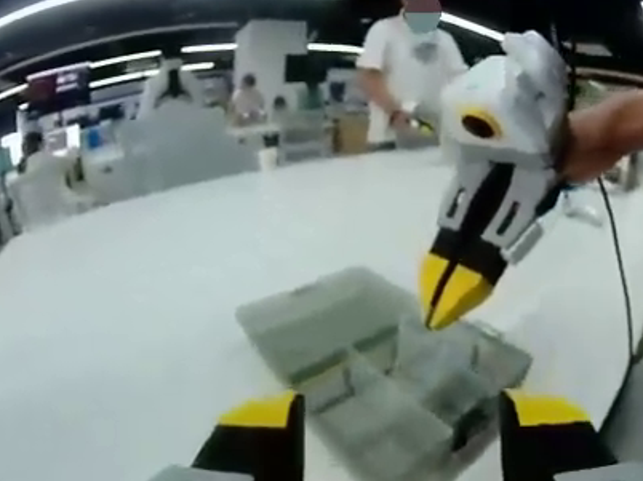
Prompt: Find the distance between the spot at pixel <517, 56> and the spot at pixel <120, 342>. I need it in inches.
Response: About 19.1 inches.

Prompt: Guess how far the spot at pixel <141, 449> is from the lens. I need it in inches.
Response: About 8.9 inches.

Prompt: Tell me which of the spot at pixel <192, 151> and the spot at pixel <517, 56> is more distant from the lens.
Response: The spot at pixel <192, 151>.

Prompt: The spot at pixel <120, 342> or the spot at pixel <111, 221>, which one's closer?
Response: The spot at pixel <120, 342>.

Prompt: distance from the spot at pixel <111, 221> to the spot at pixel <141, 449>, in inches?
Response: About 29.9 inches.

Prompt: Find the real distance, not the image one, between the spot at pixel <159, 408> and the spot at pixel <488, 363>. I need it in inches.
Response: About 12.4 inches.

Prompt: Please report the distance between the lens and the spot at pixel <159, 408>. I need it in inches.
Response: About 10.8 inches.

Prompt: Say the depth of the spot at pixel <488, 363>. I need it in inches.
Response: About 10.5 inches.

